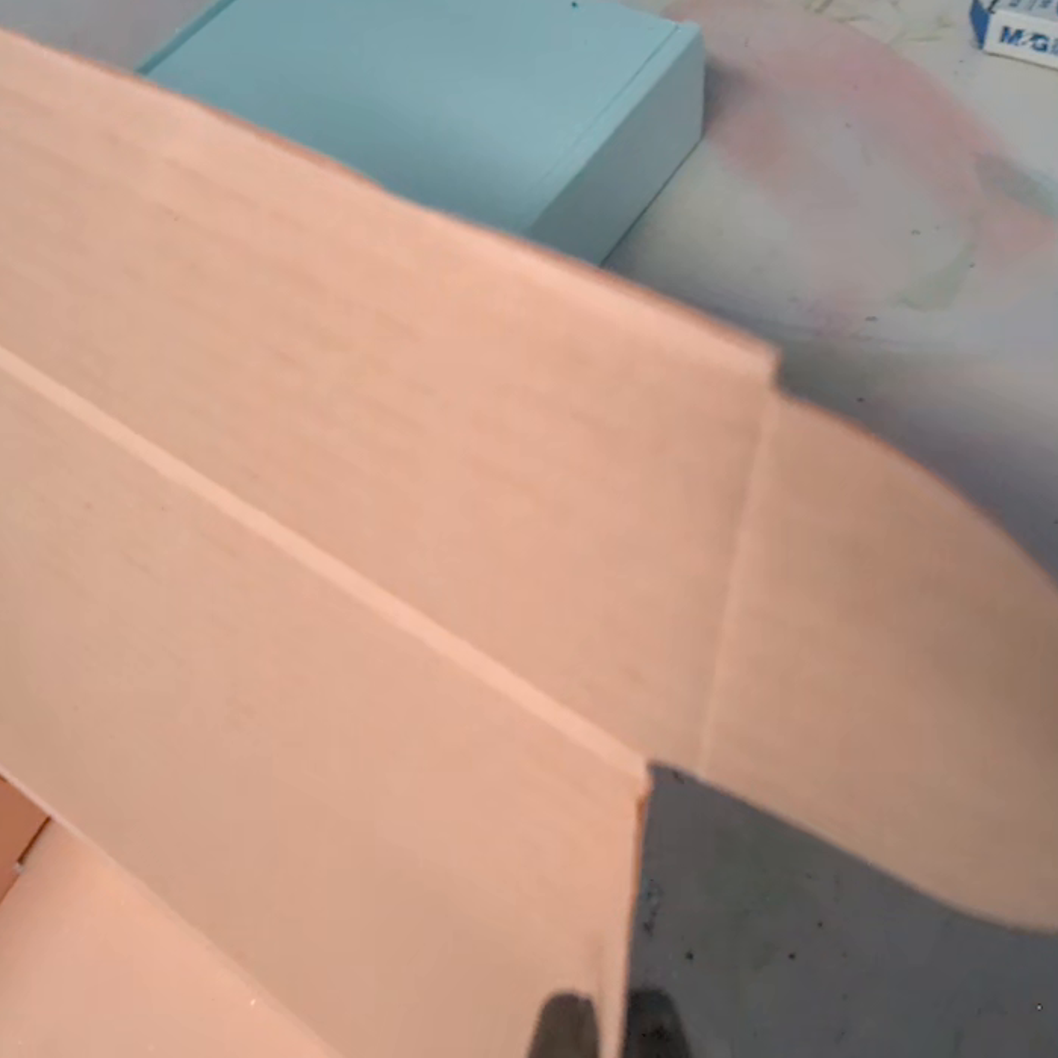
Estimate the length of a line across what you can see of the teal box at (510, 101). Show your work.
True size ≈ 16.4 cm
Opposite edges: (211, 7), (684, 157)
Size in pixels = sqrt((684 - 211)^2 + (157 - 7)^2) = 496 px
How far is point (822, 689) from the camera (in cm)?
7.2
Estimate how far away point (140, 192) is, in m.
0.09
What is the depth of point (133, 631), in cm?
13.4
